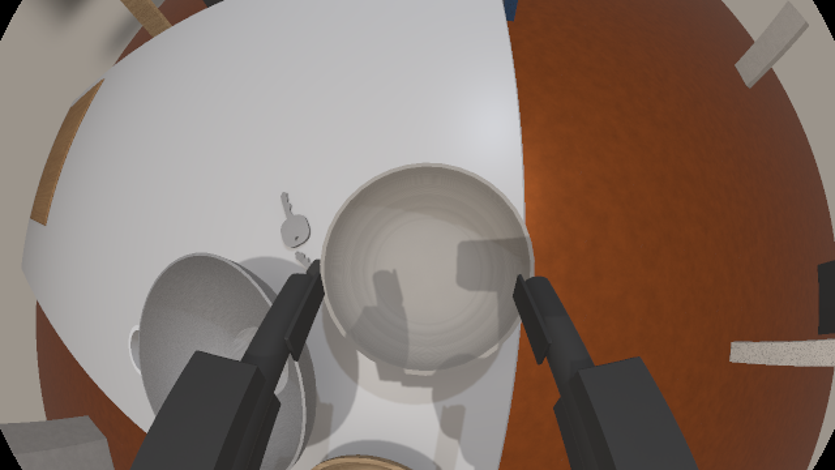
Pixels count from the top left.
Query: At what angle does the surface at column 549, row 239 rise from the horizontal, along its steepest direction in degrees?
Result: 0
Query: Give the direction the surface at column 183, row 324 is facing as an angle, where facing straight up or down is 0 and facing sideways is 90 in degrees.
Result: 55
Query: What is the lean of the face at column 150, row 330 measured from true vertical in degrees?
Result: 8
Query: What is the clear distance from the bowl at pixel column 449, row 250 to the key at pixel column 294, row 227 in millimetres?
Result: 43
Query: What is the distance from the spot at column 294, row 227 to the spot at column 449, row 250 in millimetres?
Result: 129
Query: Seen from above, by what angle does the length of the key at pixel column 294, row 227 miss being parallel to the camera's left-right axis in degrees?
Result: 64
